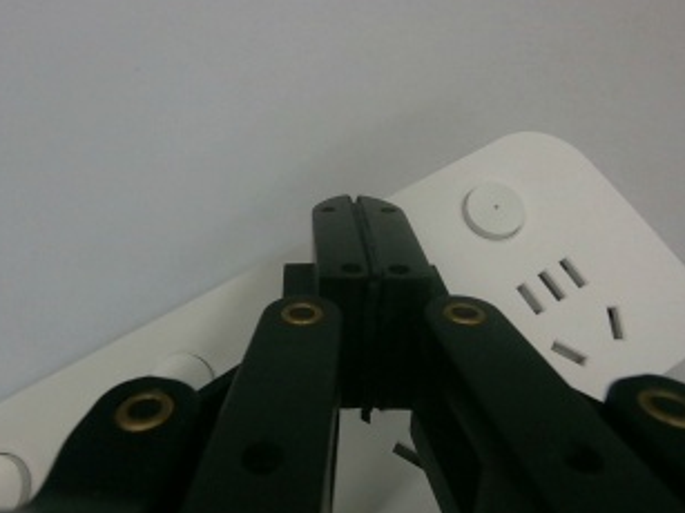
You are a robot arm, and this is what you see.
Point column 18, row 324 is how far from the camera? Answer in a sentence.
The range from the camera to point column 18, row 324 is 0.140 m.
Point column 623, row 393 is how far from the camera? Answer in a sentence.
The range from the camera to point column 623, row 393 is 0.063 m.
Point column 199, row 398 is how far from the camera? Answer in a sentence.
The range from the camera to point column 199, row 398 is 0.065 m.
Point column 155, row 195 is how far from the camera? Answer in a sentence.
The range from the camera to point column 155, row 195 is 0.158 m.
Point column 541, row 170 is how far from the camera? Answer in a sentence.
The range from the camera to point column 541, row 170 is 0.131 m.
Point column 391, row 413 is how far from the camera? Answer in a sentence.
The range from the camera to point column 391, row 413 is 0.100 m.
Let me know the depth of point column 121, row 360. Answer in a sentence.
Point column 121, row 360 appears at a camera distance of 0.109 m.
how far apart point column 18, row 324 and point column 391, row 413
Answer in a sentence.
The actual distance between point column 18, row 324 and point column 391, row 413 is close to 0.115 m.
